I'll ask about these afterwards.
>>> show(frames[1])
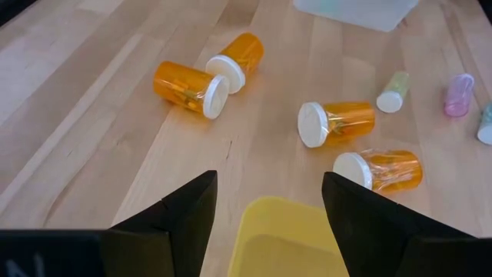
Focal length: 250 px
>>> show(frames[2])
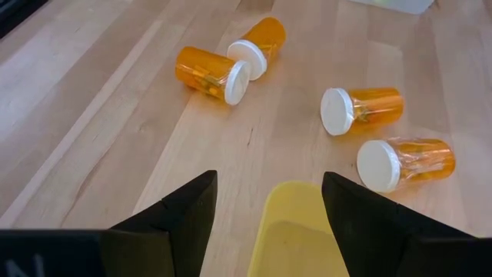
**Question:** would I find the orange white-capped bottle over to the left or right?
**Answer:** right

